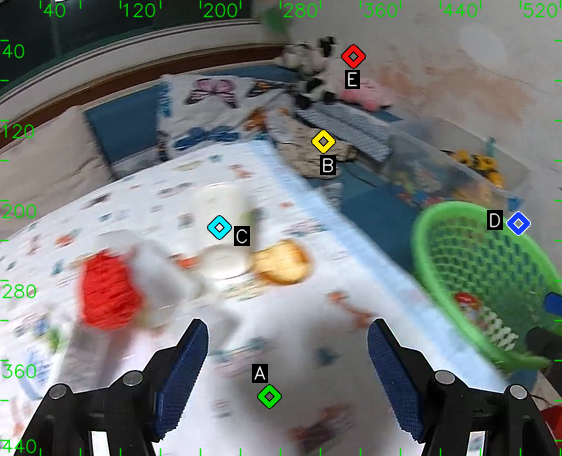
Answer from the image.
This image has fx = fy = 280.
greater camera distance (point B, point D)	point B
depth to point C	0.255 meters
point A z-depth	0.185 meters
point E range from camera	1.110 meters
